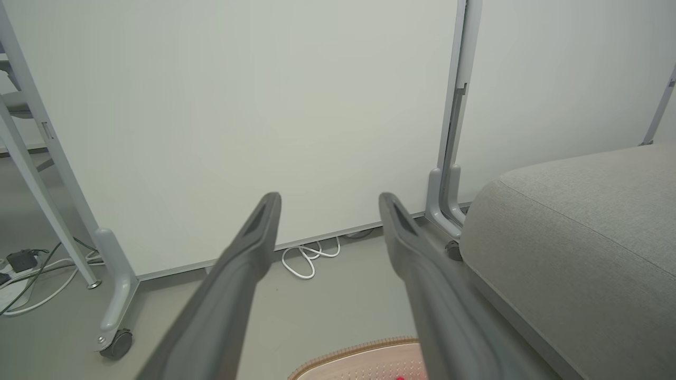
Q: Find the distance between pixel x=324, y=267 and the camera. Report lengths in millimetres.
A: 802 millimeters.
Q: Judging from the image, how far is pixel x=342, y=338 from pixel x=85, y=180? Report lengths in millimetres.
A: 699 millimeters.
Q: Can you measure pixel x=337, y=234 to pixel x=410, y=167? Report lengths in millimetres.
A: 317 millimeters.
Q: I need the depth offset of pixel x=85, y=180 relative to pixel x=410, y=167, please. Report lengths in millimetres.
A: -255 millimeters.
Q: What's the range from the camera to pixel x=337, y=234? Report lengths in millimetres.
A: 840 millimeters.
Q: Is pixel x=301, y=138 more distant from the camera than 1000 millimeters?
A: No.
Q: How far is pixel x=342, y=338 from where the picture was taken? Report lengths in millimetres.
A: 597 millimeters.
